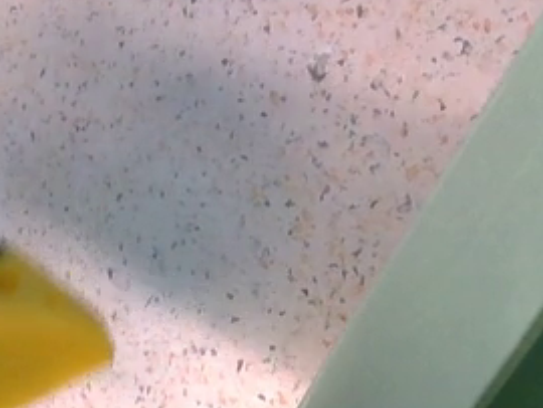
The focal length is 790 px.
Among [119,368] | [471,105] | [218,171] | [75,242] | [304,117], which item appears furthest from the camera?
[75,242]

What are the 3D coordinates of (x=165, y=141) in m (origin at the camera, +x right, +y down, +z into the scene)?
(-0.037, -0.022, 0.276)

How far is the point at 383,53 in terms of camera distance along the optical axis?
216mm

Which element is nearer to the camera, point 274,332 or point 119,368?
point 274,332

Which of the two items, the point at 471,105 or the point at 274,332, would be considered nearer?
the point at 471,105

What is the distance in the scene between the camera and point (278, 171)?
239 mm

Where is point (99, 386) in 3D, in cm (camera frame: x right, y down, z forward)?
(-6.4, 6.9, 29.3)

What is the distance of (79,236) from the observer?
1.010 ft

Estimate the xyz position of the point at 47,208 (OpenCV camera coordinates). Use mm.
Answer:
(-93, 2, 325)

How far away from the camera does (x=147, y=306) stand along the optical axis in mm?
277

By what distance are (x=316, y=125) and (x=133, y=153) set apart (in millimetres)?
85

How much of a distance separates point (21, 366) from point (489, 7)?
14.5 cm

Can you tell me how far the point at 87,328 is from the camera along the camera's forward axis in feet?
0.610

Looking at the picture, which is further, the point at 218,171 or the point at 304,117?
the point at 218,171

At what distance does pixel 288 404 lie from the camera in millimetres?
231

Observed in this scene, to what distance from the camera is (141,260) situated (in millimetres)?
281

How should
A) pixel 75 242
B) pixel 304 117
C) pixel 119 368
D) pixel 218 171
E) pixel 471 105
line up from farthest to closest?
1. pixel 75 242
2. pixel 119 368
3. pixel 218 171
4. pixel 304 117
5. pixel 471 105

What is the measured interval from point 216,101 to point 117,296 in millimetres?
83

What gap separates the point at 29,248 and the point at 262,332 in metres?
0.137

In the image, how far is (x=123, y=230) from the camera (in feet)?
0.949

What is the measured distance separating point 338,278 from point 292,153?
40 millimetres

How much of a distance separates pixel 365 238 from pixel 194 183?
0.073 metres

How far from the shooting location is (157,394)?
27.1cm
